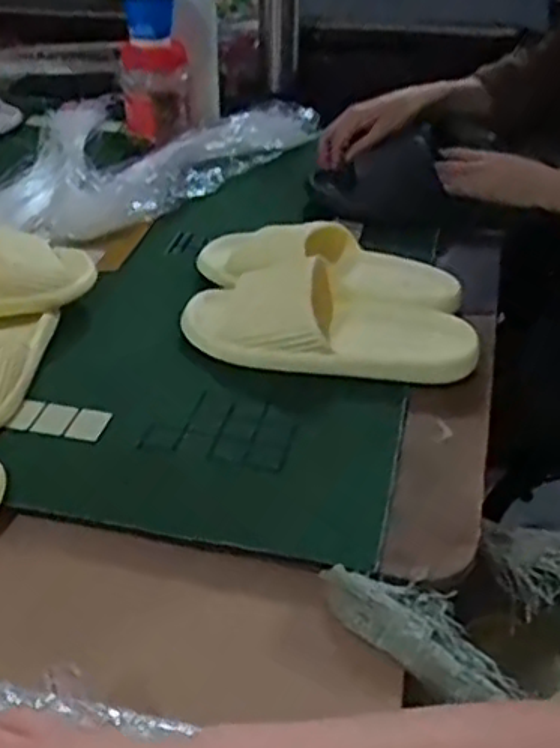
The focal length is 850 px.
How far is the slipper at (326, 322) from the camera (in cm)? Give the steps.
Opposite edges: (182, 312), (478, 339)
Real span across the view: about 27.4 cm
Span in the image = sqrt((478 - 182)^2 + (339 - 312)^2) = 297 px
Depth = focal length * real span / span in the image = 850 * 27.4 / 297 = 78.4 cm
